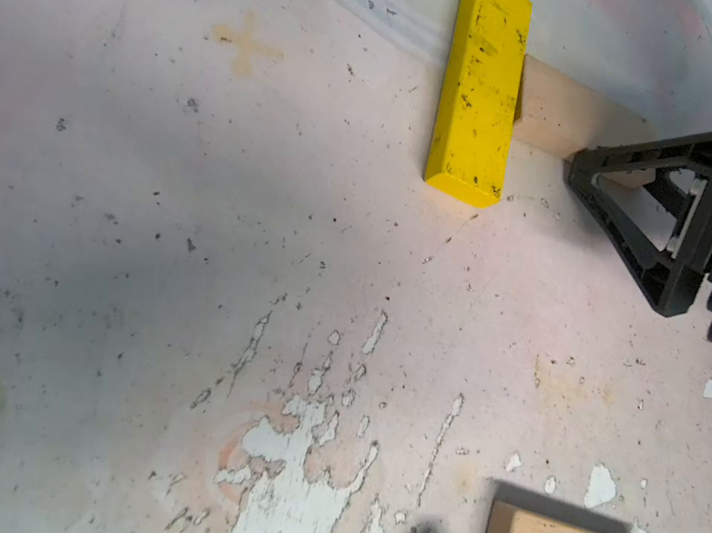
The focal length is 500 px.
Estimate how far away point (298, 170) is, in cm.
17.7
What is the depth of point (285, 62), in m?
0.178
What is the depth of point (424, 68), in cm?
20.7
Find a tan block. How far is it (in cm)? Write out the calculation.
Pixel: (556, 112)
Edge pixels: (558, 157), (595, 91)
Span in pixels = sqrt((595 - 558)^2 + (157 - 91)^2) = 76 px
True span ≈ 3.3 cm
Distance = focal length * true span / span in pixels = 500 * 3.3 / 76 = 21.7 cm
